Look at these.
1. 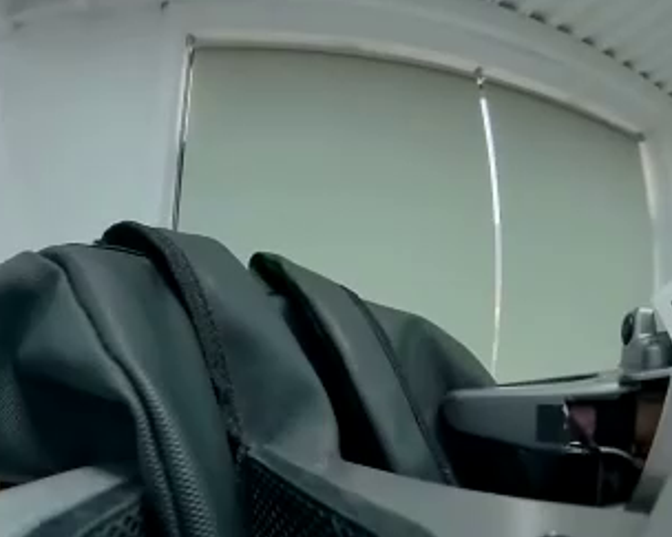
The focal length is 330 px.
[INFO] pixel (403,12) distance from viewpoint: 5.5 feet
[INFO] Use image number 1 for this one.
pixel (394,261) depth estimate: 5.8 feet
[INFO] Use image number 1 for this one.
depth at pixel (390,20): 5.7 feet
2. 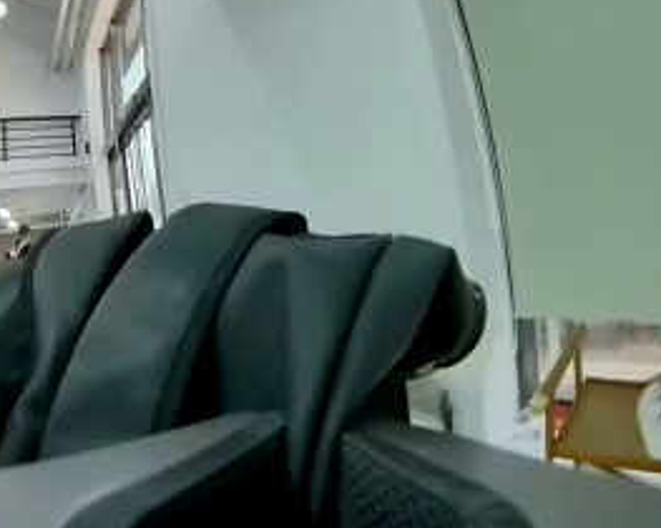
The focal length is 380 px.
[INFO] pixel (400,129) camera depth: 3.6 feet
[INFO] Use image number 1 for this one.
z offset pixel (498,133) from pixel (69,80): 2.7 feet
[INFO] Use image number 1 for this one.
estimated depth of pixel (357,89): 5.9 feet
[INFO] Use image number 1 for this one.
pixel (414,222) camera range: 5.9 feet
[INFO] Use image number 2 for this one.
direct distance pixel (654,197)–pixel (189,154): 7.6 feet
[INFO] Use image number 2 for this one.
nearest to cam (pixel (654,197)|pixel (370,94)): pixel (654,197)
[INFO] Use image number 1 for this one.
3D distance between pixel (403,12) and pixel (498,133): 2.9 feet
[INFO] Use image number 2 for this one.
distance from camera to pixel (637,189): 2.7 feet
